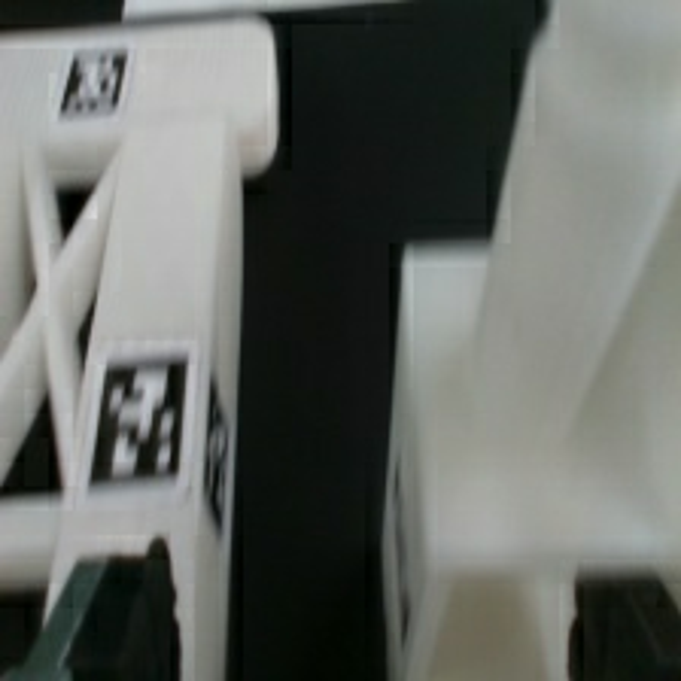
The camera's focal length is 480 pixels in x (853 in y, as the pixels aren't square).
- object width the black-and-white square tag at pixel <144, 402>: 2.0 centimeters.
